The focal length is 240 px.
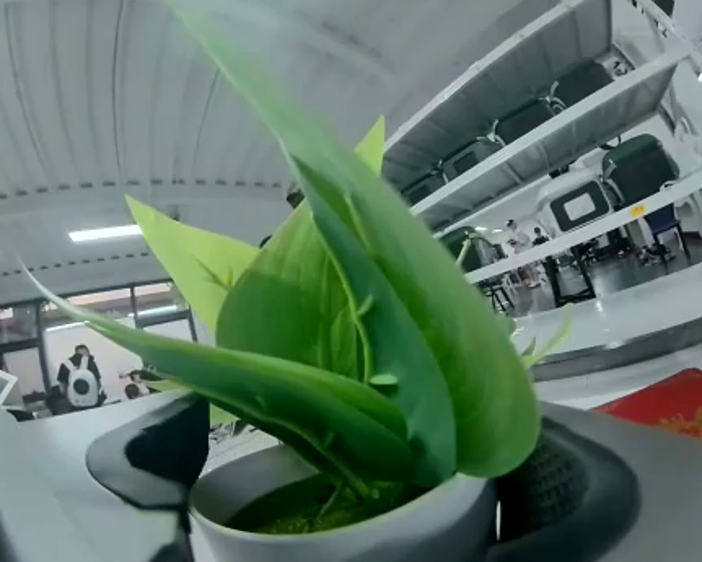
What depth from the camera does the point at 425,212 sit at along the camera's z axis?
4.260 ft

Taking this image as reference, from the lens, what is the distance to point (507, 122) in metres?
0.93

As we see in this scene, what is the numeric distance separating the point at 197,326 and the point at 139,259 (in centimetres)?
159.1

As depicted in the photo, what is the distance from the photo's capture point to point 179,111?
1526mm

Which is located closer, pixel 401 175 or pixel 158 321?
pixel 401 175

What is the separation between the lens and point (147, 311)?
350.6 centimetres

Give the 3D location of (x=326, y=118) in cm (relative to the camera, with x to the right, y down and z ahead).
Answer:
(-24.2, -165.8, 222.1)

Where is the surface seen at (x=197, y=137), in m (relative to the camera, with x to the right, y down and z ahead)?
(-1.424, -1.334, 1.869)

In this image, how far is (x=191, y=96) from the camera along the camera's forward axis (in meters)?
1.45

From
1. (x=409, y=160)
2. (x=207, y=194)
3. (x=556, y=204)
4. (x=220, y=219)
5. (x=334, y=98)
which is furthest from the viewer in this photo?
(x=220, y=219)

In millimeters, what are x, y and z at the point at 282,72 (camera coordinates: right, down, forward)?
(-538, -1661, 1564)

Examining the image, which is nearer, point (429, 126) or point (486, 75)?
point (486, 75)

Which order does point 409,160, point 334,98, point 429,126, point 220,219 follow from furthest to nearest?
point 220,219 → point 334,98 → point 409,160 → point 429,126

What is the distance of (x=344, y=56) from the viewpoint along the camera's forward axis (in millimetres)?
1419

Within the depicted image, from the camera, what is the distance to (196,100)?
4.933ft

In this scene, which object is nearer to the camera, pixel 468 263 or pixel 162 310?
pixel 468 263

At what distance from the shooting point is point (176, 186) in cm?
236.0

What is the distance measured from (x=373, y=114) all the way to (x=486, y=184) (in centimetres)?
175.1

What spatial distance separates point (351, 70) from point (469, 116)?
48.58 inches

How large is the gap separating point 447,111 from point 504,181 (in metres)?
0.50

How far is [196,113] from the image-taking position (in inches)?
63.72

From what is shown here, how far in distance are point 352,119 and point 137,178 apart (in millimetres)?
2354

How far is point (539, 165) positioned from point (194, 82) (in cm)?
239.8
